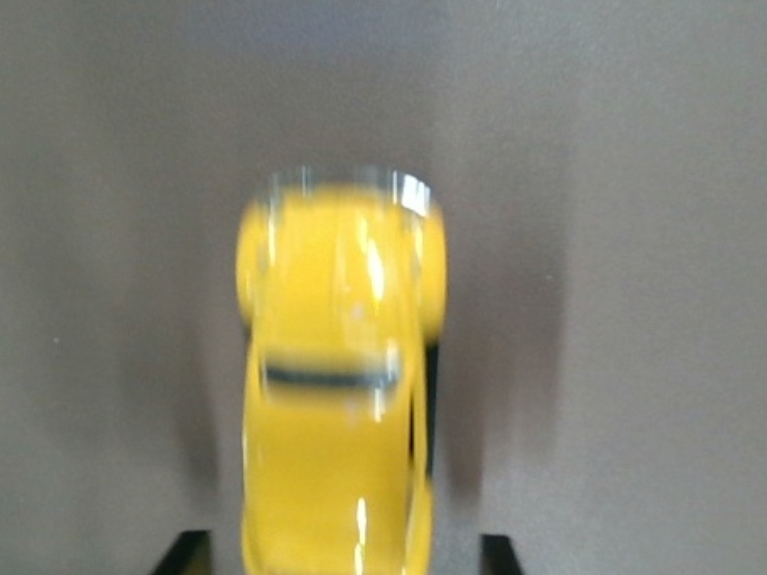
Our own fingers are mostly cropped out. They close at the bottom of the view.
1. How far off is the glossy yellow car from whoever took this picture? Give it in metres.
About 0.123 meters.
